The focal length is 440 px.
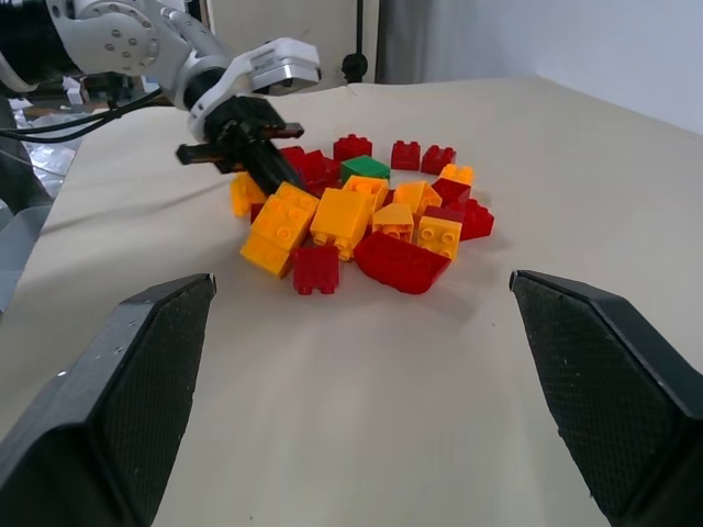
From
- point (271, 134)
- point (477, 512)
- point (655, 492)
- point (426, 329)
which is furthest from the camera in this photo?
point (271, 134)

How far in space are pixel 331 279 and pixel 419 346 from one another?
7.4cm

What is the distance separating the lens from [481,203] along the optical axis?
1.358ft

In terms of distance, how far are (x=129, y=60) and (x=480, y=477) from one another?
371 mm

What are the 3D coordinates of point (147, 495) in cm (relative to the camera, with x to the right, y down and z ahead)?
(-3.1, 3.6, 6.6)

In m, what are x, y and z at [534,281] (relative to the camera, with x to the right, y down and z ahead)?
(0.042, 0.004, 0.095)

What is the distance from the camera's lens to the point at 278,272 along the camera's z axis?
30.1 centimetres

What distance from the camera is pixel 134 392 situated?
0.208 feet

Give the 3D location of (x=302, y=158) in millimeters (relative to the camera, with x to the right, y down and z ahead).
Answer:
(-41, -99, 421)

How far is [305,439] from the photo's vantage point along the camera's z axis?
211 mm

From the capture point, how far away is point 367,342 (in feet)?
0.874

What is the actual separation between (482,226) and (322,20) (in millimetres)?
812

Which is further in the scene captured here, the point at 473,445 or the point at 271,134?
the point at 271,134

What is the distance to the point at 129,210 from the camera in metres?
0.391

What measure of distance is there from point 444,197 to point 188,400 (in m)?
0.344

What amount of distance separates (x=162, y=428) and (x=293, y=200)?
0.256 metres

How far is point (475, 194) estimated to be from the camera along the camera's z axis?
1.412ft

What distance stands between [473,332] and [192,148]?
243mm

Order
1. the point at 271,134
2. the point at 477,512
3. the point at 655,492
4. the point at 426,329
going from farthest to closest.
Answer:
the point at 271,134 > the point at 426,329 > the point at 477,512 > the point at 655,492

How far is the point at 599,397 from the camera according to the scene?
7.0 cm

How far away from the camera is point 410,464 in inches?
7.88

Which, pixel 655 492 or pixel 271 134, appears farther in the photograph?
pixel 271 134

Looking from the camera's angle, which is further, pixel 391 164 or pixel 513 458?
pixel 391 164
